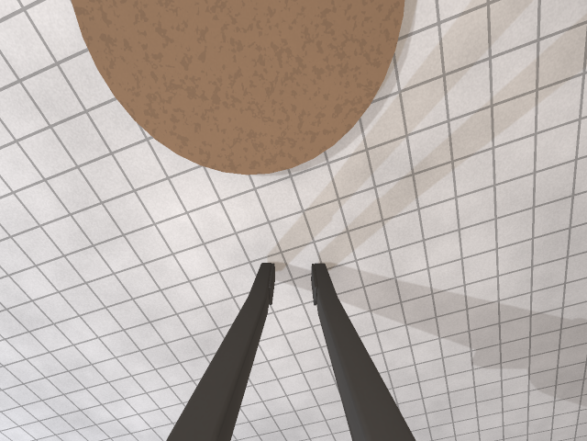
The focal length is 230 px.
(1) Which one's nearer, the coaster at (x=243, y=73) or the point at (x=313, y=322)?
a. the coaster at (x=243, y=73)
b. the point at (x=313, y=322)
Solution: a. the coaster at (x=243, y=73)
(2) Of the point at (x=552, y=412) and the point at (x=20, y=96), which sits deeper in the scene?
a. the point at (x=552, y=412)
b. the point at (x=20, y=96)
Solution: a. the point at (x=552, y=412)
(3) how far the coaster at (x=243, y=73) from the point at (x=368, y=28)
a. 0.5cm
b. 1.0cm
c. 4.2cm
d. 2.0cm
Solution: c. 4.2cm
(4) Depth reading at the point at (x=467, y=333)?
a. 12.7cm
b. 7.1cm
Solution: a. 12.7cm
